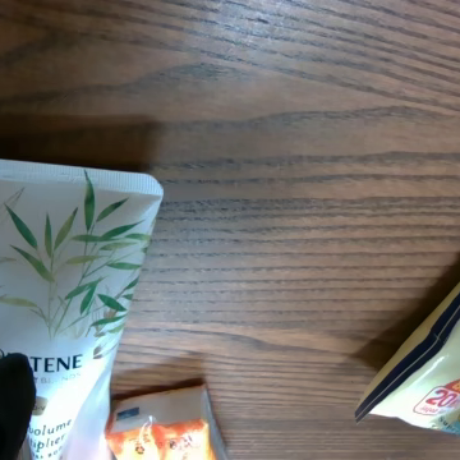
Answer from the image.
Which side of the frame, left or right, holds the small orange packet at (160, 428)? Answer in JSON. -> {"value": "left"}
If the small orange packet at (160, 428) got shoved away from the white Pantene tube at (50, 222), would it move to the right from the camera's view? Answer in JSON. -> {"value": "yes"}
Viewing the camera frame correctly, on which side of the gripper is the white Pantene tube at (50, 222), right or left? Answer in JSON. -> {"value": "left"}
